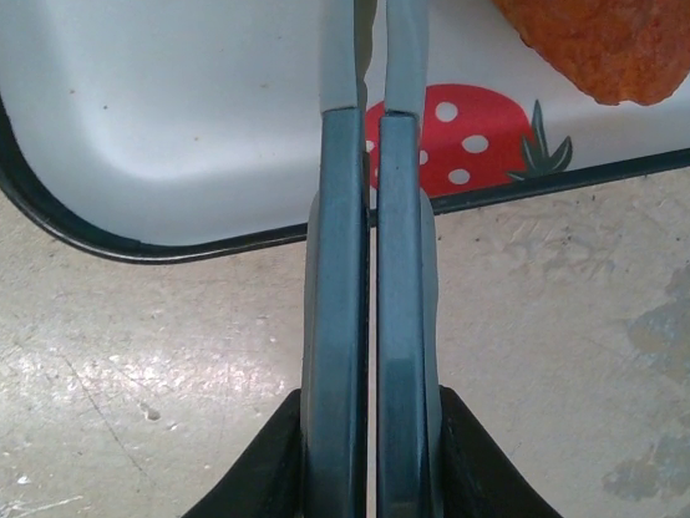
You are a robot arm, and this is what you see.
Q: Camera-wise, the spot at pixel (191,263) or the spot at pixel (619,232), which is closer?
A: the spot at pixel (191,263)
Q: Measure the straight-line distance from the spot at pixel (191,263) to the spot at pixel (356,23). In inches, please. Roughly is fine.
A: roughly 4 inches
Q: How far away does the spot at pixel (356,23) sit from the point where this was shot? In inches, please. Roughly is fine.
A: roughly 3 inches
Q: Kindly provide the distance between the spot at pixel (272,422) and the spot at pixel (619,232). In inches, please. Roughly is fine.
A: roughly 7 inches
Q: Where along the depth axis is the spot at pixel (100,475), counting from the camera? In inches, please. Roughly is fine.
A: roughly 7 inches
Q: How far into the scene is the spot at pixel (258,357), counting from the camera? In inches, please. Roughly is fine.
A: roughly 7 inches
